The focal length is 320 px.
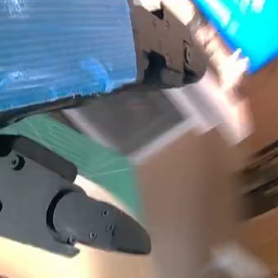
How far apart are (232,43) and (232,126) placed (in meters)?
0.360

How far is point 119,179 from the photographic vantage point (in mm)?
515

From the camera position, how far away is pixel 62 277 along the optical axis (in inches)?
12.91

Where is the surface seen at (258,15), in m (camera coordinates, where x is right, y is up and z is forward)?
(0.445, 0.459, 1.198)

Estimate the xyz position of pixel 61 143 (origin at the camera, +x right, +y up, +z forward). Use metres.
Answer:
(-0.111, -0.007, 0.460)

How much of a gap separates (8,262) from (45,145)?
17.4cm

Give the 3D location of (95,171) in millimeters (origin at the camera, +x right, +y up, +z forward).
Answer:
(-66, -49, 482)

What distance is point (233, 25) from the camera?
4.048 feet

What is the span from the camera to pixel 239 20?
1219 millimetres

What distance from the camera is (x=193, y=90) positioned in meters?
1.137

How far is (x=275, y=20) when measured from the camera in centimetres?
119.6

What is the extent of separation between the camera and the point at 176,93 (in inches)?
45.70

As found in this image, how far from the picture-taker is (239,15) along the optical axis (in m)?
1.209

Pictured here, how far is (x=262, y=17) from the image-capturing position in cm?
120.0
